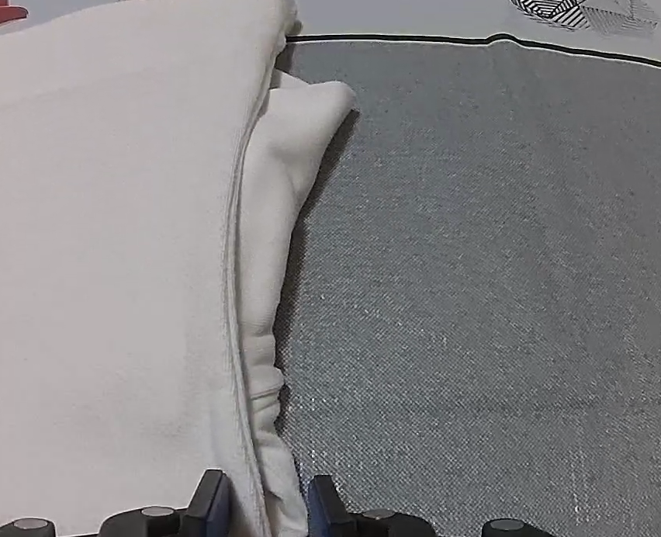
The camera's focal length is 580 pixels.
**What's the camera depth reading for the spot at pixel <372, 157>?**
Estimated at 9.9 in.

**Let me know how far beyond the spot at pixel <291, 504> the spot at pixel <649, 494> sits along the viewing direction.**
The spot at pixel <649, 494> sits 1.2 in further back.

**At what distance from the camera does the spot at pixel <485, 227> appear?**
Roughly 9.2 in from the viewpoint.

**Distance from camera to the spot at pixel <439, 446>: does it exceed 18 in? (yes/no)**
no

